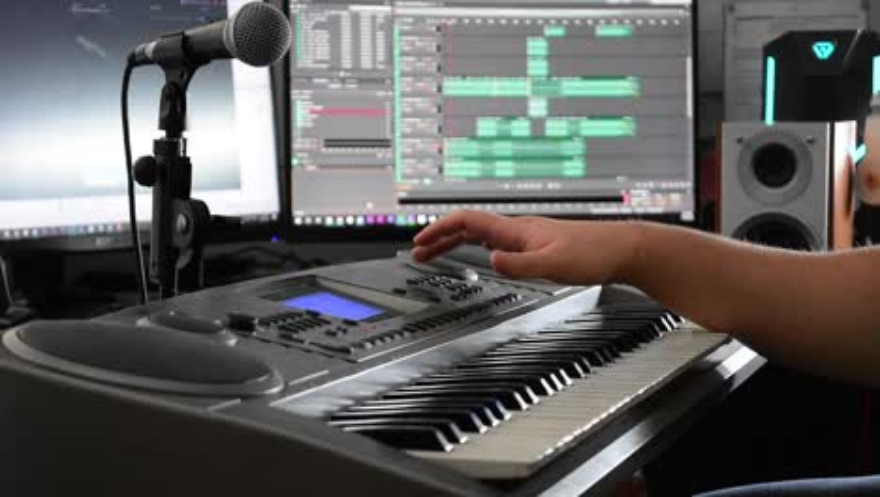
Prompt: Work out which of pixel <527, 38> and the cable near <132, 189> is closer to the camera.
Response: the cable near <132, 189>

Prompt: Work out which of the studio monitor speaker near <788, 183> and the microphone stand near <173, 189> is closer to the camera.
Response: the microphone stand

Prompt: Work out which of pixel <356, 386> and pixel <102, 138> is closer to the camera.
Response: pixel <356, 386>

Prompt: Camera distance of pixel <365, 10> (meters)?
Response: about 2.26 m

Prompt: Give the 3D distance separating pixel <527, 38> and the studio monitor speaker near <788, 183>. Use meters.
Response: about 0.39 m

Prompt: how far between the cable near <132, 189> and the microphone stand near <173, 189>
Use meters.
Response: about 0.18 m

